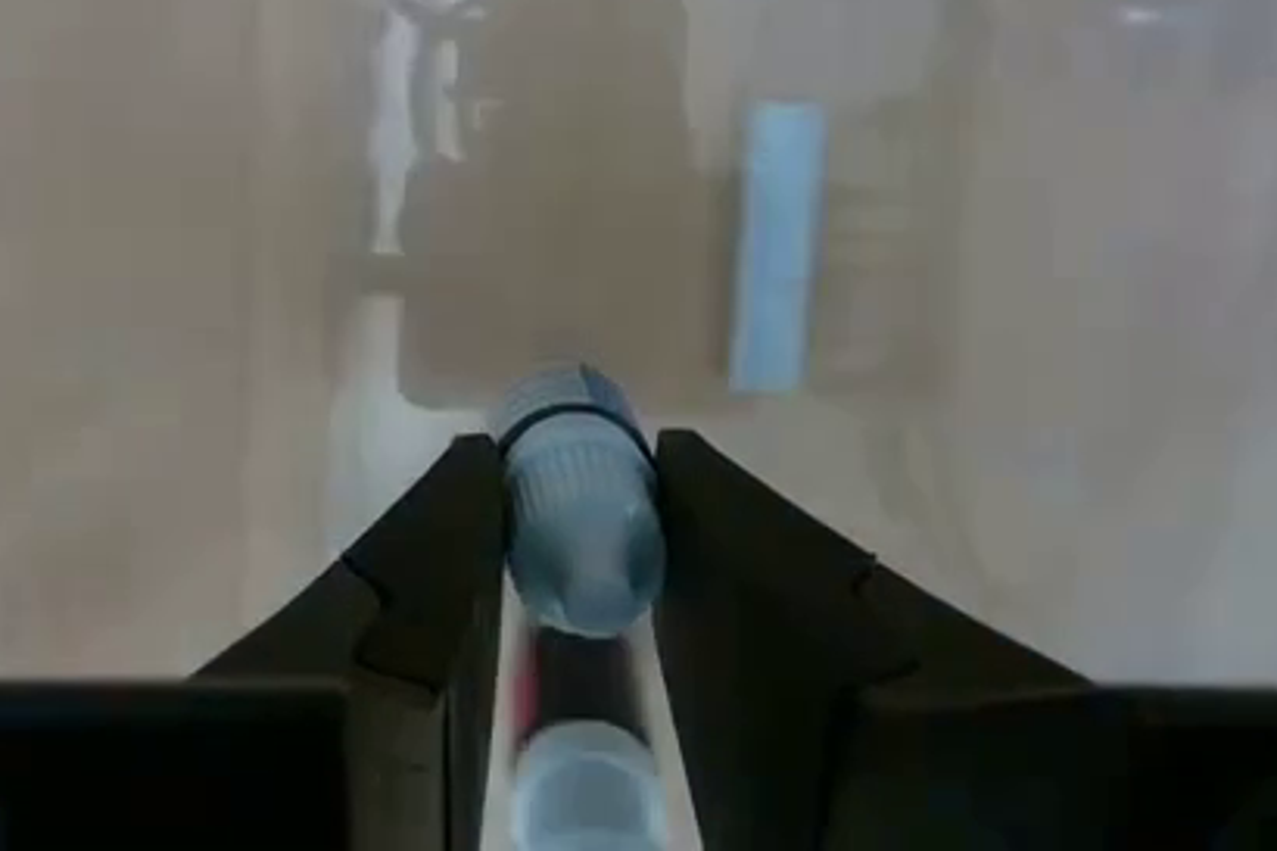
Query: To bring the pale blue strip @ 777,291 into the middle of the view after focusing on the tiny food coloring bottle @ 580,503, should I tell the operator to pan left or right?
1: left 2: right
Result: 2
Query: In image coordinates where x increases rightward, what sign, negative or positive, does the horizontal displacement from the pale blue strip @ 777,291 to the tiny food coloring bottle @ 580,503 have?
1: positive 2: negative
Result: 2
